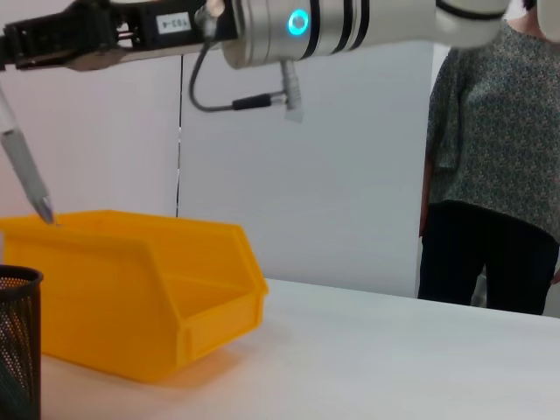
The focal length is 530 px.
In this image, the depth of the point at 100,153 is roughly 71.6 centimetres.
The z-distance from the camera to the person located at 490,157 is 123.8 centimetres.
The camera's distance to the point at 525,181 comes out to 122.3 centimetres.
In camera coordinates, the point at 162,145 has a depth of 85.5 centimetres.
The distance from the camera to the point at 64,332 is 47.2 centimetres.
The person located at 490,157 and the point at 212,227 sit about 91.1 centimetres from each other.
Comparing how far the point at 124,290 and the point at 212,227 are from the camera, the nearer is the point at 124,290.
